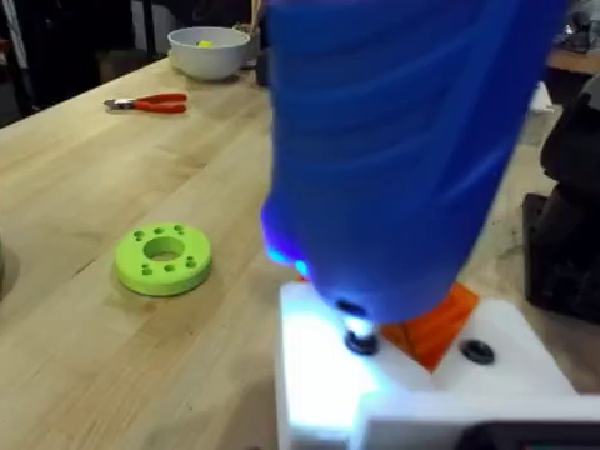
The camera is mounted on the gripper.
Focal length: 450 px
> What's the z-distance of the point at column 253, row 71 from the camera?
92.2 cm
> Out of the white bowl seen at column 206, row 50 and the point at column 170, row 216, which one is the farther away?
The white bowl seen at column 206, row 50
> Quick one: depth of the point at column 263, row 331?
37.1 cm
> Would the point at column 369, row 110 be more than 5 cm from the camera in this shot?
Yep
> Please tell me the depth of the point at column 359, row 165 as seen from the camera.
7.7 cm
